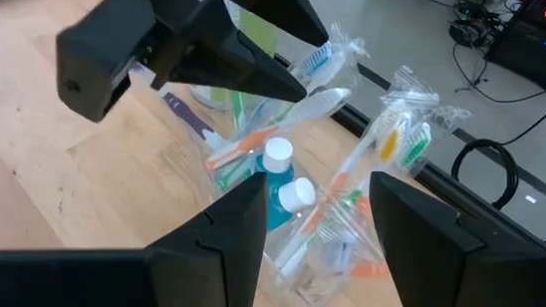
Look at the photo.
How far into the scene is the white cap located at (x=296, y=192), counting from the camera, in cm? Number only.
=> 24.7
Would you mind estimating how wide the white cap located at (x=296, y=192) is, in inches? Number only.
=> 1.1
